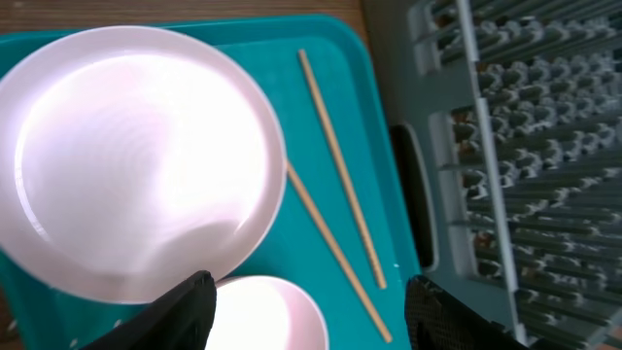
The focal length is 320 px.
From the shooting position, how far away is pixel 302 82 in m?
0.29

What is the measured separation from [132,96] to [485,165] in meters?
0.27

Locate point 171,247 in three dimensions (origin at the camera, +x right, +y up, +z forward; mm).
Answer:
(-103, -52, 231)

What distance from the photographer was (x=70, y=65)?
201mm

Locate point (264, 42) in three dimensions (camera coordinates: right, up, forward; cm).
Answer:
(-4.1, 11.7, 27.5)

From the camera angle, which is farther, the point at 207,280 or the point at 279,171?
the point at 279,171

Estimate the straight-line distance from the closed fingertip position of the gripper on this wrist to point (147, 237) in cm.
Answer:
17.5

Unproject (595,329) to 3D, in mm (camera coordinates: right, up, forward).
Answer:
(360, -194, 398)

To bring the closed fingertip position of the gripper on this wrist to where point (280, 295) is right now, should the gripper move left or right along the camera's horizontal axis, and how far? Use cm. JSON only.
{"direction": "left", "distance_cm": 2.4}

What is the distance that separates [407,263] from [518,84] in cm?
28.1

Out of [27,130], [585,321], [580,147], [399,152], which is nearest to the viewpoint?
[27,130]

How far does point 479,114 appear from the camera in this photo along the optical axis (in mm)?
246

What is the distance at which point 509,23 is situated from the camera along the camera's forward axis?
0.40 meters

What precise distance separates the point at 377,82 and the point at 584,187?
0.39 m

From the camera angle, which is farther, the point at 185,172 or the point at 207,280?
the point at 185,172

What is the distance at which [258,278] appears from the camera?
219 millimetres

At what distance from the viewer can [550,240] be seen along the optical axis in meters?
0.33

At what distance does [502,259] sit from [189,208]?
253 mm

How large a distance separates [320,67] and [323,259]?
0.586 feet

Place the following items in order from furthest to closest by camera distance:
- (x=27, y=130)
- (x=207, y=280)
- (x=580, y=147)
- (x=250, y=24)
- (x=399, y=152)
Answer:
(x=580, y=147)
(x=399, y=152)
(x=250, y=24)
(x=27, y=130)
(x=207, y=280)

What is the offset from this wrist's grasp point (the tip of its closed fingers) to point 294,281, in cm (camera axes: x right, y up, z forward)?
(-1.4, -5.9, 18.2)

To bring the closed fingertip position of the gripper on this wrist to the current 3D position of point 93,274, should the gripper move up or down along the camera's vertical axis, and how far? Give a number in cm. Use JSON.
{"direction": "down", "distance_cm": 3.1}

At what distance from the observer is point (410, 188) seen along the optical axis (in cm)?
32.4

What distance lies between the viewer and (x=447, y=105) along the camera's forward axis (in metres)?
0.27

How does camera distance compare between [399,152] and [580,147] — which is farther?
[580,147]

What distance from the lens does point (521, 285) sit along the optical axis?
363 millimetres

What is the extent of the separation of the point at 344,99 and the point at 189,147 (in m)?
0.15
